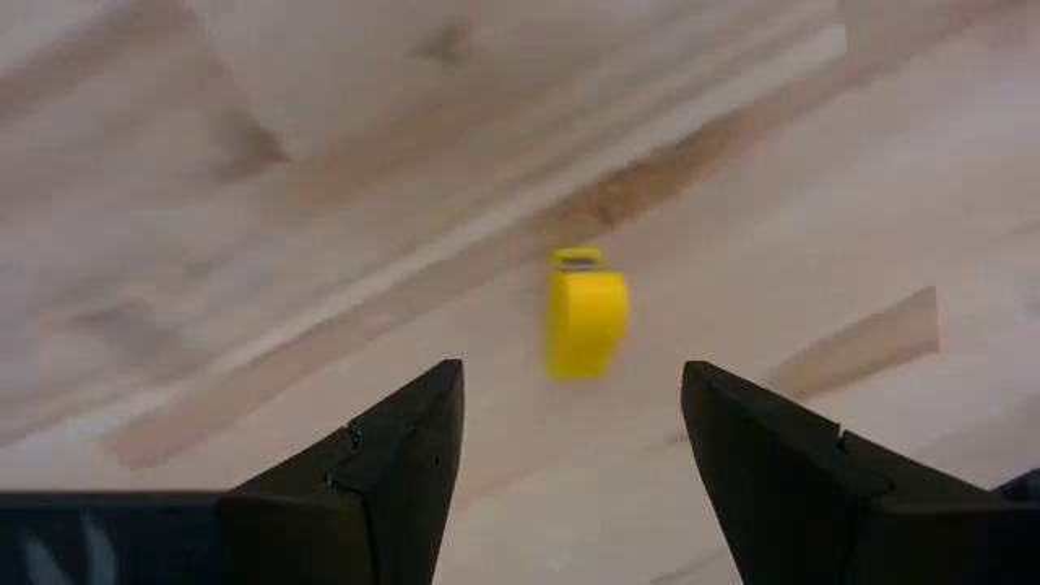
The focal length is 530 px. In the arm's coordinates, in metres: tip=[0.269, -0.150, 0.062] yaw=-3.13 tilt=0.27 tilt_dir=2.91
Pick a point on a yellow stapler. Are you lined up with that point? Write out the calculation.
Yellow stapler: at (587, 286)
Where the gripper would land: (504, 282)
Offset right in the image ≈ 0.018 m
Offset up in the image ≈ 0.006 m
Image right, in the arm's axes = (cos(yaw), sin(yaw)) = (cos(-3.13), sin(-3.13)) = (-1.000, -0.012)
Image up, in the arm's axes = (-sin(yaw), cos(yaw)) = (0.012, -1.000)
Move = offset right × image right + offset up × image up = 0.018 × (-1.000, -0.012) + 0.006 × (0.012, -1.000) = (-0.018, -0.006) m
New position = tip + move = (0.269, -0.150) + (-0.018, -0.006) = (0.251, -0.156) m
Distance to move = √((-0.018)² + (-0.006)²) = 0.019 m
Lined up (within 0.02 m)? 0.019 < 0.02, so yes
